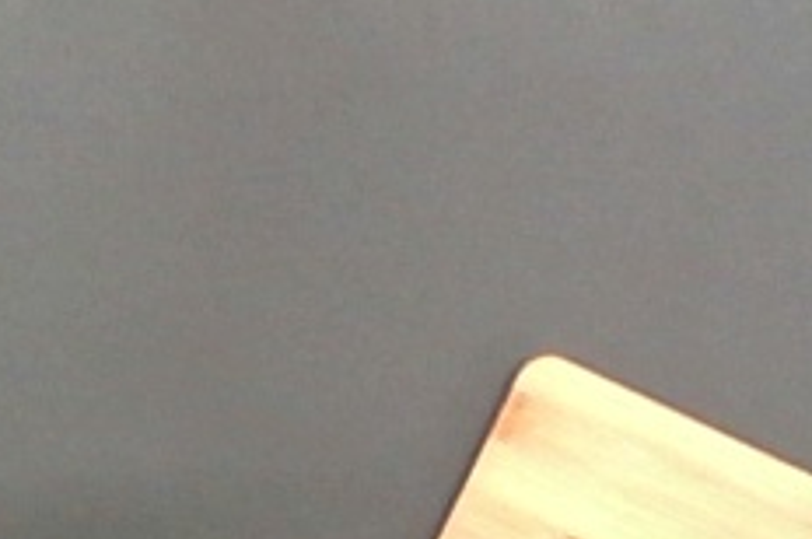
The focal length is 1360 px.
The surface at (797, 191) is 0.0 inches above the tabletop.
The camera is 22.2 inches above the tabletop.
